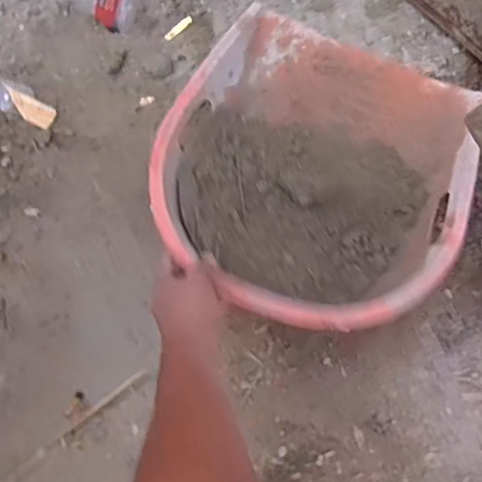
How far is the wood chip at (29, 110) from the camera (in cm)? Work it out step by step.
Opposite edges: (1, 85), (56, 118)
Actual size ≈ 10.4 cm
Size in the image = √((56 - 1)² + (118 - 85)²) = 64 px
Focal length ≈ 570 px
Distance = focal length × actual size / size in the image = 570 × 10.4 / 64 = 92.6 cm
